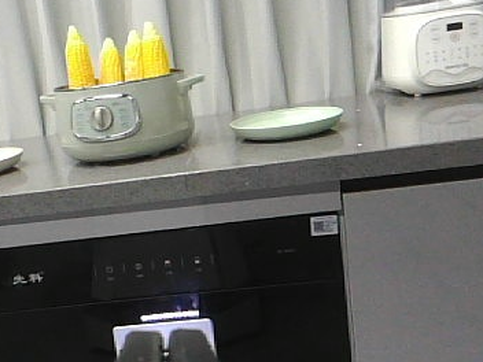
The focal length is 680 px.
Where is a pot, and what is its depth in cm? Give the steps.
Pixel: (131, 118)
Opposite edges: (58, 128), (190, 108)
Span in pixels = √((190 − 58)² + (128 − 108)²) = 134 px
Physical span ≈ 23.3 cm
Depth = focal length × physical span ÷ span in pixels = 680 × 23.3 ÷ 134 = 118.2 cm
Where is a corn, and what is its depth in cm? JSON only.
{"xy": [78, 66], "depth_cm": 123.7}
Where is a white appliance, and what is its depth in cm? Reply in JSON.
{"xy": [435, 22], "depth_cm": 132.7}
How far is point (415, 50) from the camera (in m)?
1.35
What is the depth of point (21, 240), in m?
1.09
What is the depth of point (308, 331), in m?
1.09
